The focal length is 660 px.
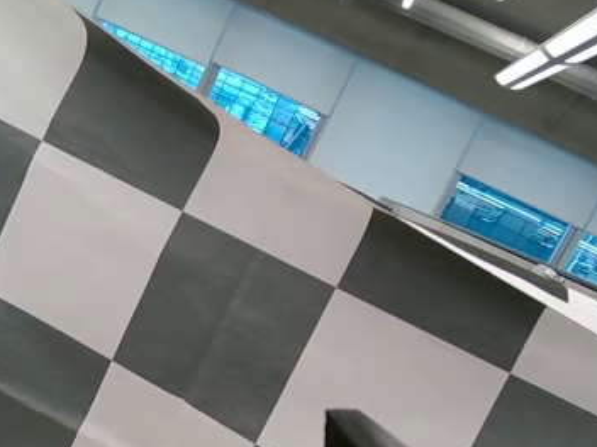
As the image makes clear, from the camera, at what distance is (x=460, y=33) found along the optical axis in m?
5.52

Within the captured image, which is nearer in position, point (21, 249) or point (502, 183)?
point (21, 249)

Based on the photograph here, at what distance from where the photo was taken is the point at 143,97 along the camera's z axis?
56.2 cm

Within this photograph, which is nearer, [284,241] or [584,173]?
[284,241]

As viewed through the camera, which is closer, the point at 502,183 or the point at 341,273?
the point at 341,273

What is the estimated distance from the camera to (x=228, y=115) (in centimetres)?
55.7

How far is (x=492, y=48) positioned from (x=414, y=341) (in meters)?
5.37

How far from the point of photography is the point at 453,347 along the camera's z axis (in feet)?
1.81

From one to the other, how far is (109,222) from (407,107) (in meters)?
5.71

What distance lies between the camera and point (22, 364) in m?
0.58

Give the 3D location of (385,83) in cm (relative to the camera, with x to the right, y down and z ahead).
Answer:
(76.0, -124.5, 607.3)

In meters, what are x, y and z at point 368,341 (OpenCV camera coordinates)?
(0.057, 0.098, 0.551)

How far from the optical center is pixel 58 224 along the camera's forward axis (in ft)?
1.89

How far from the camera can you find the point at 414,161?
19.982 feet

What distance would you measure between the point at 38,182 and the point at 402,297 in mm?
336

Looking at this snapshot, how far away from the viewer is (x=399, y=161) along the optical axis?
6.10m

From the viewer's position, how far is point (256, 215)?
554 mm

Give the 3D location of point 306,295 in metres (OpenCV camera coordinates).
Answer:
(0.005, 0.060, 0.552)

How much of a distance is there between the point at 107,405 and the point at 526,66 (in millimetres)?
5251

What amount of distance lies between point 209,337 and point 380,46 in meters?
5.77

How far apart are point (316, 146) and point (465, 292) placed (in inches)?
222.40
